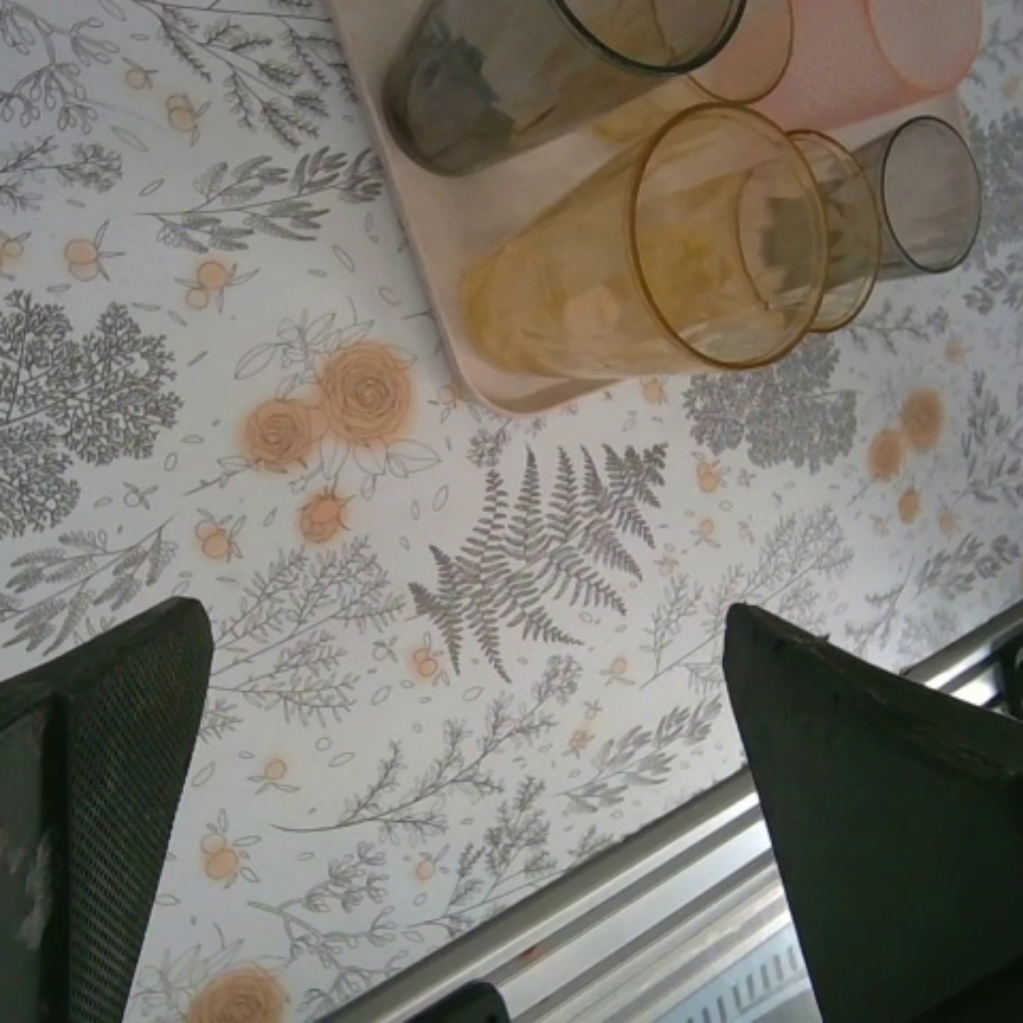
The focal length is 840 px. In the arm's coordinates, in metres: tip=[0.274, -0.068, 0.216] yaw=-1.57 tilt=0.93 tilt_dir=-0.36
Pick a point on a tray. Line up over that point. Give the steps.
Tray: at (448, 239)
Going straight down, the gripper lands at: (246, 550)
Offset right in the picture ≈ 0.087 m
Offset up in the picture ≈ 0.136 m
Picture right, in the arm's axes = (cos(yaw), sin(yaw)) = (cos(-1.57), sin(-1.57)) = (0.001, -1.000)
Picture up, in the arm's axes = (-sin(yaw), cos(yaw)) = (1.000, 0.001)
Move = offset right · picture right + offset up · picture up = 0.087 · (0.001, -1.000) + 0.136 · (1.000, 0.001) = (0.136, -0.087) m
Goal = tip + move = (0.274, -0.068) + (0.136, -0.087) = (0.410, -0.155) m
Distance to move = √(0.136² + (-0.087)²) = 0.161 m
Already lined up (within 0.02 m)? 0.161 ≥ 0.02, so no
